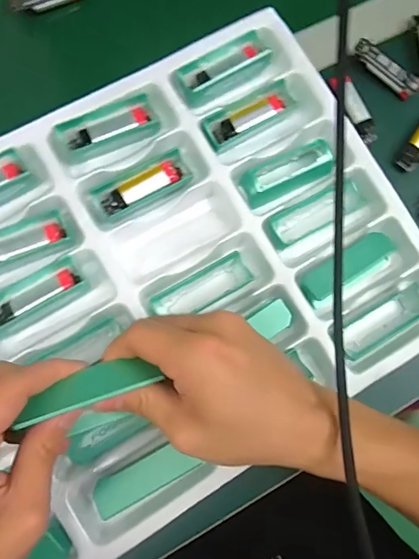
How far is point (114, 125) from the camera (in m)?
0.339
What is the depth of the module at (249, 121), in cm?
35.6
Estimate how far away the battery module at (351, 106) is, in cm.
37.0
